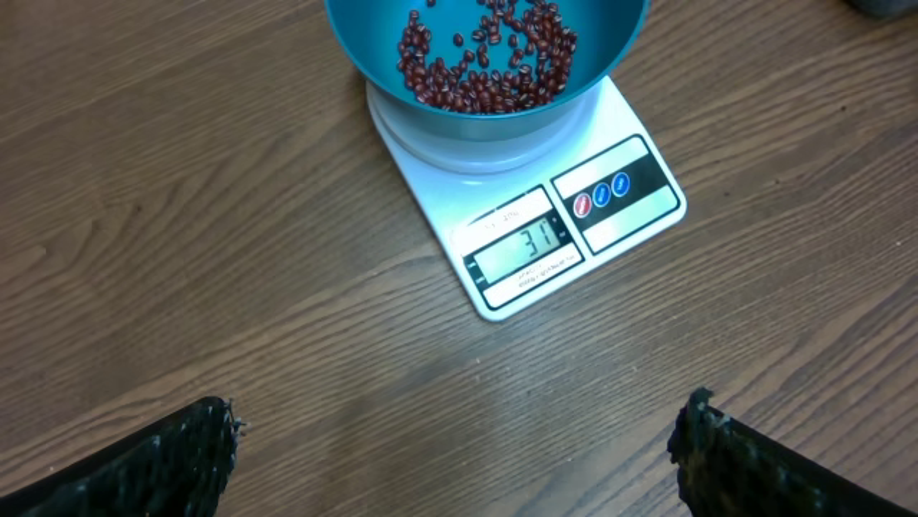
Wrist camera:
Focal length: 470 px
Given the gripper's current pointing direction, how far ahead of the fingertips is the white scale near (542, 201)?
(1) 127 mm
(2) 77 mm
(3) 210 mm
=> 3
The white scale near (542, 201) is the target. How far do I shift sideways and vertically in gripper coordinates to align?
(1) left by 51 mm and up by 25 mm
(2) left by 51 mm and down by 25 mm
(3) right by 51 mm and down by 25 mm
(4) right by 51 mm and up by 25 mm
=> 3
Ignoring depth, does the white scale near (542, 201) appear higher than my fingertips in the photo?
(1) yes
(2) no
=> 1
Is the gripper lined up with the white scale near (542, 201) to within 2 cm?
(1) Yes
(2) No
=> 2
